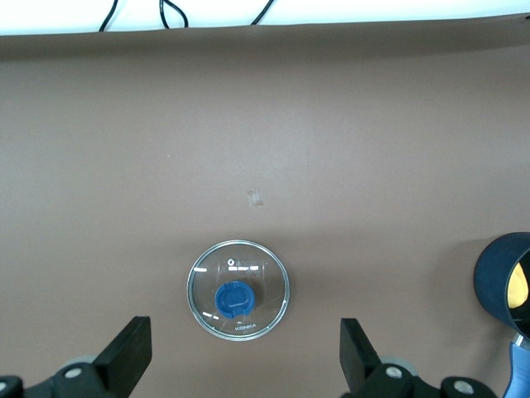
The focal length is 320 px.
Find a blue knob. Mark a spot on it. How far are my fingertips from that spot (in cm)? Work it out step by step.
Where the fingertips would meet: pixel (247, 324), depth ≈ 16.4 cm
Blue knob: pixel (234, 296), depth ≈ 49.3 cm
Ahead = object depth - fingertip depth = 49.3 - 16.4 = 32.9 cm
Right of the fingertips ≈ -4.0 cm
Down from the fingertips ≈ 8.2 cm
Straight-line distance = sqrt(ahead^2 + right^2 + down^2) = sqrt(32.9^2 + (-4.0)^2 + 8.2^2) = 34.1 cm
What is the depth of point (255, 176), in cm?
53.4
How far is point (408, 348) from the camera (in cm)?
54.5
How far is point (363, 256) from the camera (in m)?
0.54
